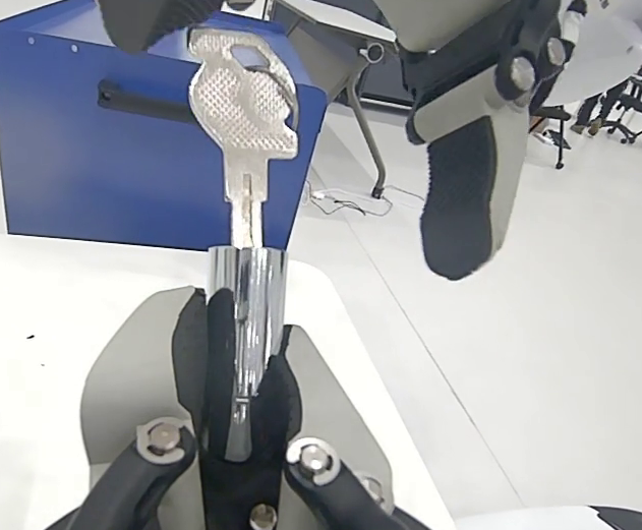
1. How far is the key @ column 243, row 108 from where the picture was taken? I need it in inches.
roughly 5.2 inches
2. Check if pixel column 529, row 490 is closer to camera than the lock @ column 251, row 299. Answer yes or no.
no
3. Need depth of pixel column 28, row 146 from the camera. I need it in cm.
roughly 59.1 centimetres
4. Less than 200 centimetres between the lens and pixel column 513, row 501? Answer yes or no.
yes
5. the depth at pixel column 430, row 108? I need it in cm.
roughly 16.6 centimetres
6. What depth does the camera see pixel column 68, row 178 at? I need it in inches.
roughly 24.2 inches
